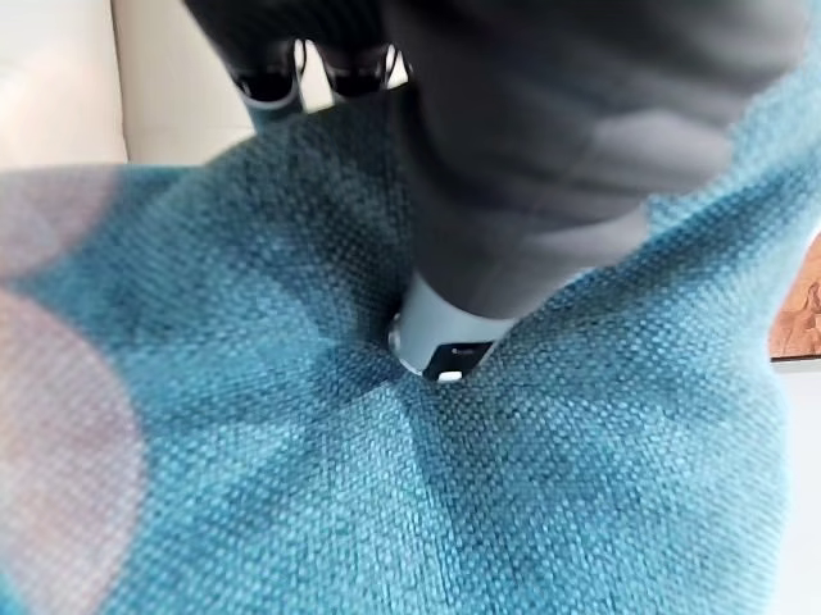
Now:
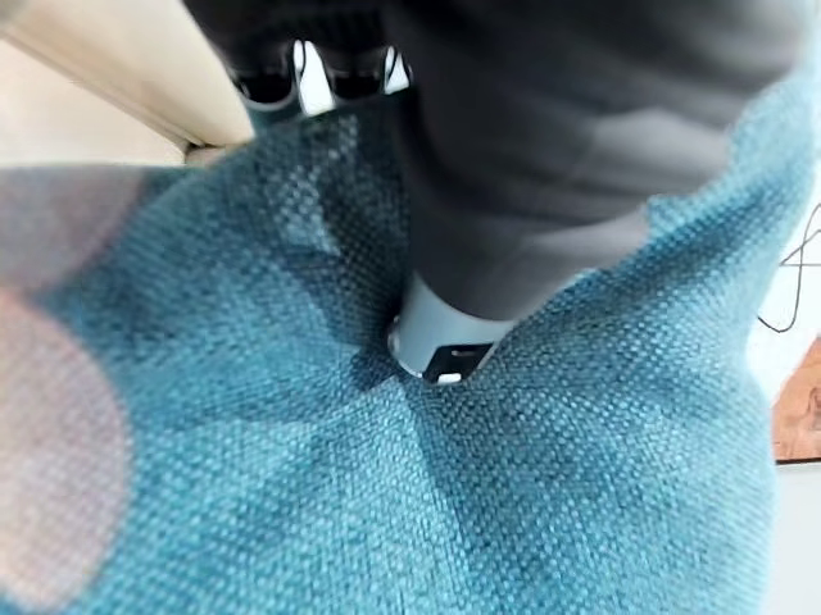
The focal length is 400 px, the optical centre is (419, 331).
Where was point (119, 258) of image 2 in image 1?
moved
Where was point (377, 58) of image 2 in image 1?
on the gripper
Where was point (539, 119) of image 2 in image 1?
on the gripper
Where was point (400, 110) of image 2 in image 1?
on the gripper
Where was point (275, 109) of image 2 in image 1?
on the gripper
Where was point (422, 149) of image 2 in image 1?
on the gripper
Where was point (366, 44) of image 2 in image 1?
on the gripper
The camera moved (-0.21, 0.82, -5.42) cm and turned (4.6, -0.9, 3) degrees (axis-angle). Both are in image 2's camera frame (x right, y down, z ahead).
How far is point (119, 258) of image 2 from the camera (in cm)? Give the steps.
Match in image 1: it moved, so can't triangulate
Depth: about 8.4 cm
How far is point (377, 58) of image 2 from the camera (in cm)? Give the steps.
Match in image 1: it moves with the camera, so can't triangulate
Depth: about 9.7 cm
